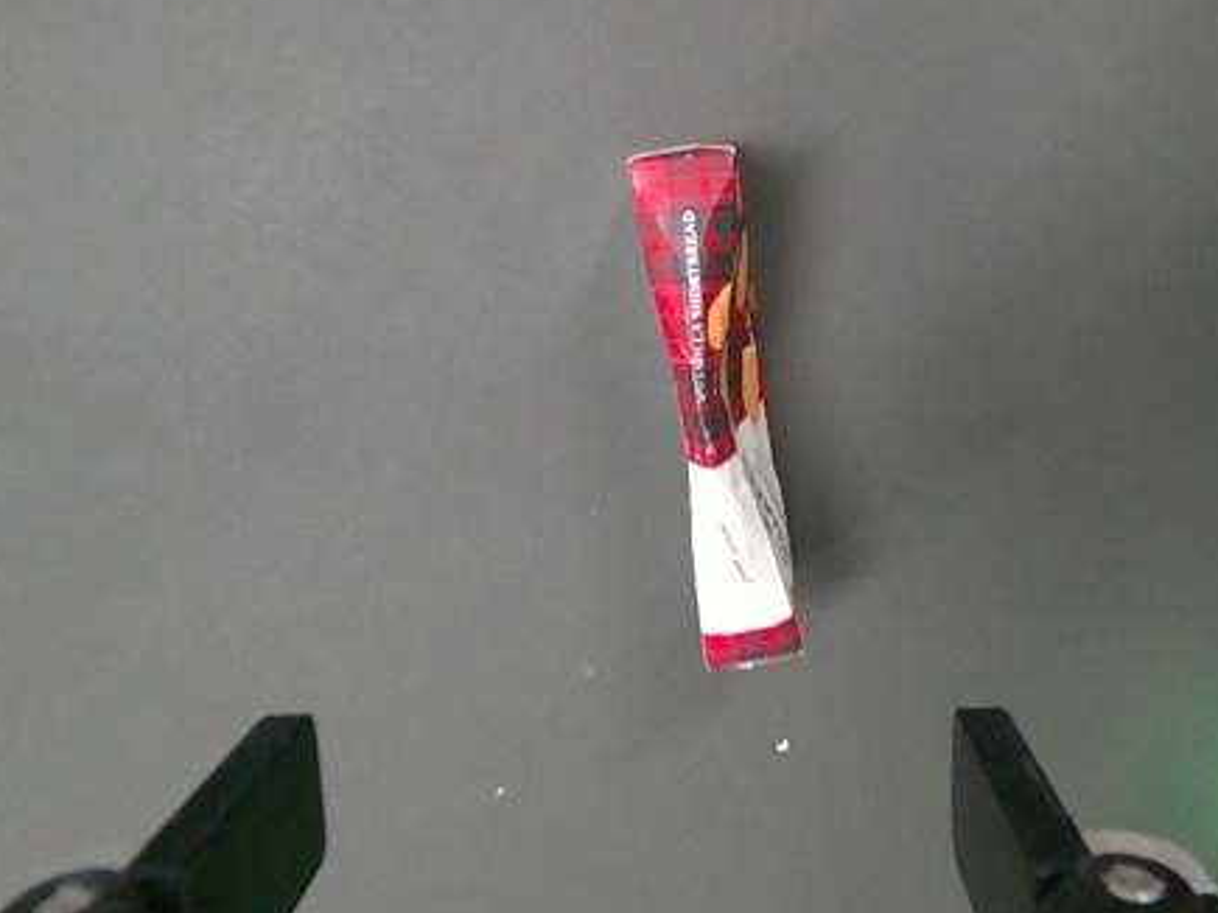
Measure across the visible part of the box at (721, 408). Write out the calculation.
True size ~ 21.3 cm
Endpoints: (681, 146), (761, 658)
Apparent size = sqrt((761 - 681)**2 + (658 - 146)**2) = 518 px
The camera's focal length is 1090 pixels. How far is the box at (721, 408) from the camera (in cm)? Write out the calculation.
Distance = focal length * true size / apparent size = 1090 * 21.3 / 518 = 44.8 cm
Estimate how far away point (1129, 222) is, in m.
0.52
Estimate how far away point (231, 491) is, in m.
0.54
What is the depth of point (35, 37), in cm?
49.1
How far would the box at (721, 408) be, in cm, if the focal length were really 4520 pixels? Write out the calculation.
Distance = focal length * true size / apparent size = 4520 * 21.3 / 518 = 185.9 cm
